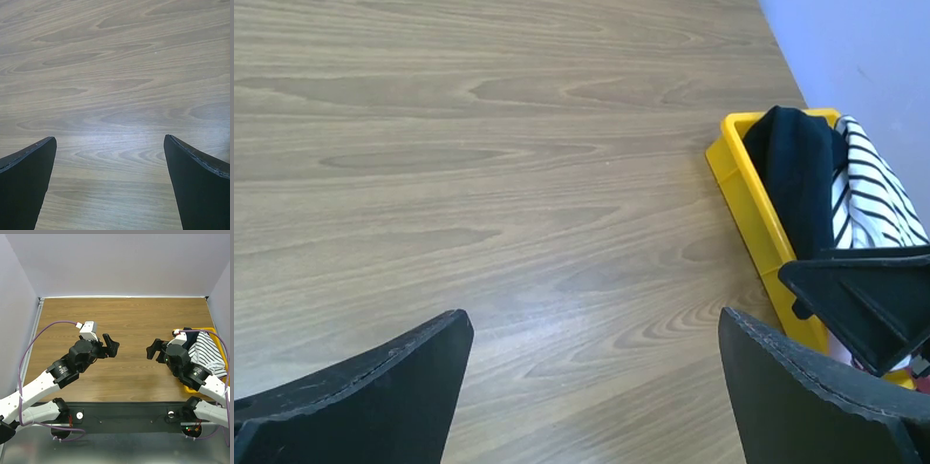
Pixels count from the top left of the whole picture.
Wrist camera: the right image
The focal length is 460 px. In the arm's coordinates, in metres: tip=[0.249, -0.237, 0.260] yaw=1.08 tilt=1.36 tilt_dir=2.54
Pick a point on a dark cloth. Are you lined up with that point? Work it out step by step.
Dark cloth: pixel (797, 174)
Going straight down, the gripper lands at: (455, 414)
Offset right in the picture ≈ 0.318 m
Offset up in the picture ≈ 0.265 m
Picture right, in the arm's axes = (cos(yaw), sin(yaw)) = (cos(1.08), sin(1.08)) = (0.471, 0.882)
Picture up, in the arm's axes = (-sin(yaw), cos(yaw)) = (-0.882, 0.471)
Move = offset right × picture right + offset up × picture up = 0.318 × (0.471, 0.882) + 0.265 × (-0.882, 0.471) = (-0.084, 0.405) m
Target = tip + move = (0.249, -0.237) + (-0.084, 0.405) = (0.165, 0.168) m
Length of the move = √((-0.084)² + 0.405²) = 0.414 m
Lined up (within 0.02 m)? 0.414 ≥ 0.02, so no
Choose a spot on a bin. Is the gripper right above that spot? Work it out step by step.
Bin: pixel (739, 174)
Going straight down, the gripper lands at: (455, 414)
Offset right in the picture ≈ 0.273 m
Offset up in the picture ≈ 0.279 m
Picture right, in the arm's axes = (cos(yaw), sin(yaw)) = (cos(1.08), sin(1.08)) = (0.471, 0.882)
Picture up, in the arm's axes = (-sin(yaw), cos(yaw)) = (-0.882, 0.471)
Move = offset right × picture right + offset up × picture up = 0.273 × (0.471, 0.882) + 0.279 × (-0.882, 0.471) = (-0.117, 0.372) m
Target = tip + move = (0.249, -0.237) + (-0.117, 0.372) = (0.132, 0.135) m
Length of the move = √((-0.117)² + 0.372²) = 0.390 m
Lined up (within 0.02 m)? 0.390 ≥ 0.02, so no
